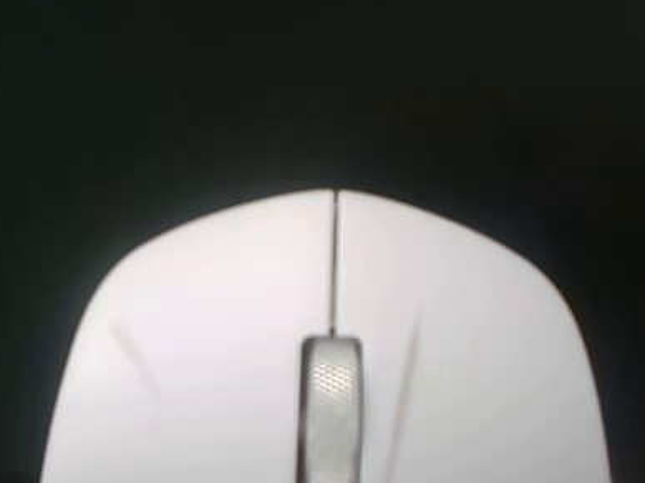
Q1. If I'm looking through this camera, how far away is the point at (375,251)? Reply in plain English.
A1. Seen from the camera, the point at (375,251) lies at a depth of 0.111 meters.

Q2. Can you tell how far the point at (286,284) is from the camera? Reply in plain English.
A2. In camera coordinates, the point at (286,284) has a depth of 0.109 meters.

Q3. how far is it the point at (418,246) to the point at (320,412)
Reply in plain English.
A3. From the point at (418,246) to the point at (320,412) it is 0.022 meters.

